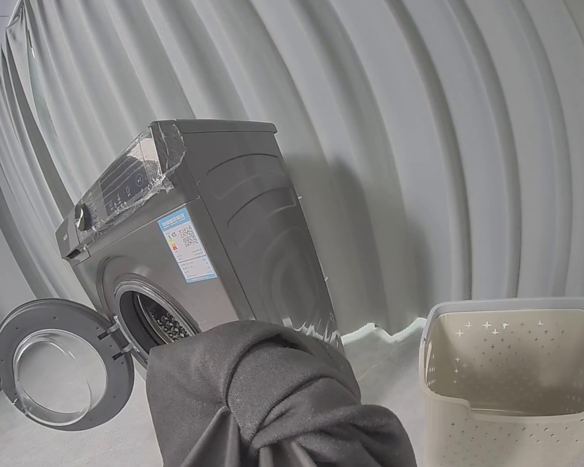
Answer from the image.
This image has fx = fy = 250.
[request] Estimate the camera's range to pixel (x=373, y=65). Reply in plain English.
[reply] 69.9 centimeters from the camera.
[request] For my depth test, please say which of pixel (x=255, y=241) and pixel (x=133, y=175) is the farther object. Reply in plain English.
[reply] Pixel (x=255, y=241) is farther.
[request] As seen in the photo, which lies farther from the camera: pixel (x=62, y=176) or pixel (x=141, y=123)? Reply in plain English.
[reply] pixel (x=62, y=176)
